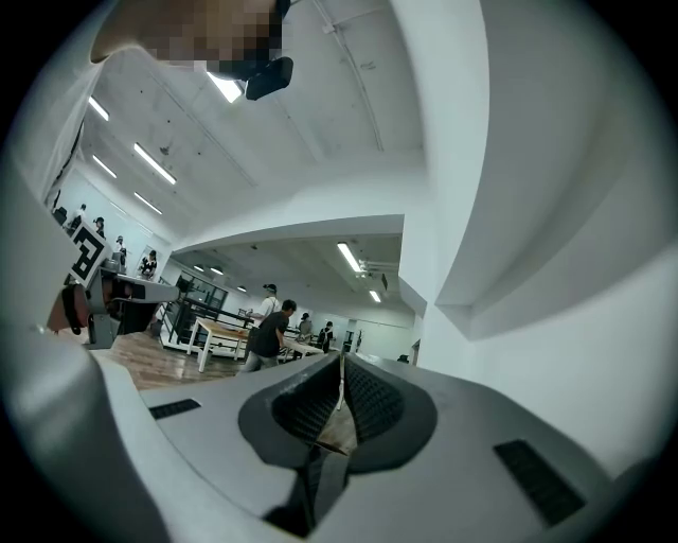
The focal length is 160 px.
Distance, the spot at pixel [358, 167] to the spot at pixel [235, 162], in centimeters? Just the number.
250

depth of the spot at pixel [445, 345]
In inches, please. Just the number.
22

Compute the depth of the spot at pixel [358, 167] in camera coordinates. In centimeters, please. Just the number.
163

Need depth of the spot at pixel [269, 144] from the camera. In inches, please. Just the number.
80

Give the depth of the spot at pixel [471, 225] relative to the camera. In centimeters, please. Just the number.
24

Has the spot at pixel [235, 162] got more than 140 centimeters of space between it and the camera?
yes

